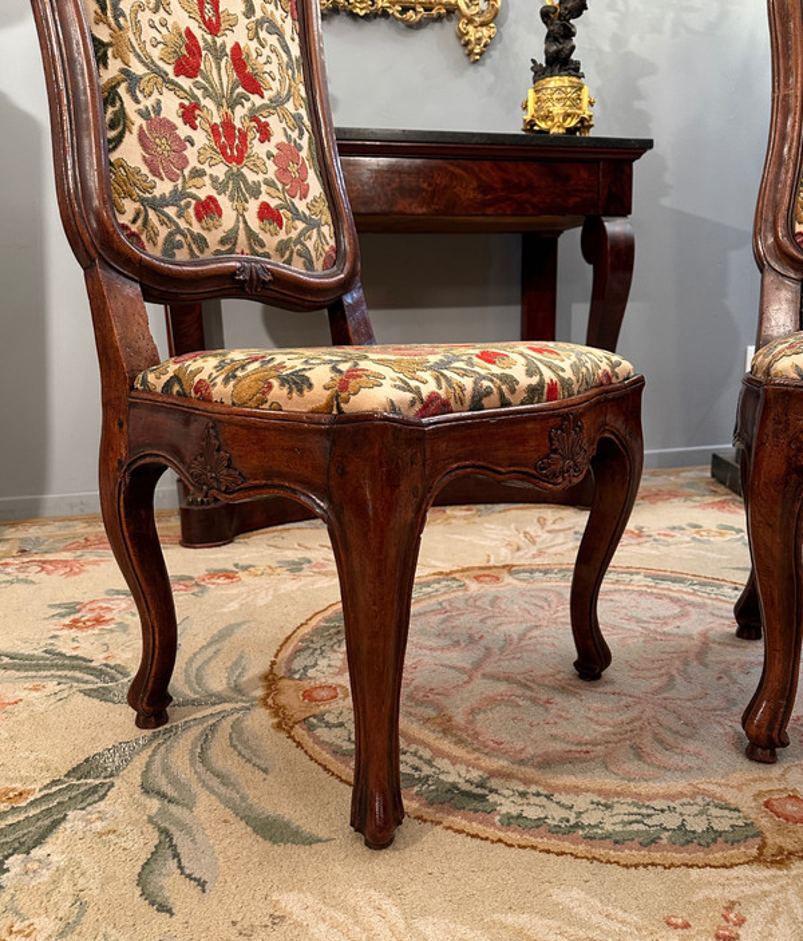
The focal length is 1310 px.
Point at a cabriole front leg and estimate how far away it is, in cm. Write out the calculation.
Location: (378, 611)
Edges: (374, 847), (378, 430)
Size in the image = sqrt((378 - 374)^2 + (847 - 430)^2) = 417 px
Physical size: about 39.1 cm
Depth = focal length * physical size / size in the image = 1310 * 39.1 / 417 = 122.8 cm
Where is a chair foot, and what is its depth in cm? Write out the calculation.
Location: (378, 819)
Edges: (368, 847), (391, 794)
Size in the image = sqrt((391 - 368)^2 + (847 - 794)^2) = 58 px
Physical size: about 5.6 cm
Depth = focal length * physical size / size in the image = 1310 * 5.6 / 58 = 126.5 cm
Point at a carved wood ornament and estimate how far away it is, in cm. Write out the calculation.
Location: (214, 467)
Edges: (206, 426), (220, 493)
Size in the image = sqrt((220 - 206)^2 + (493 - 426)^2) = 68 px
Physical size: about 6.8 cm
Depth = focal length * physical size / size in the image = 1310 * 6.8 / 68 = 131.0 cm
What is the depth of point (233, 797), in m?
1.362
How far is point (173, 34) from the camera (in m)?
1.527
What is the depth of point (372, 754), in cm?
126.8
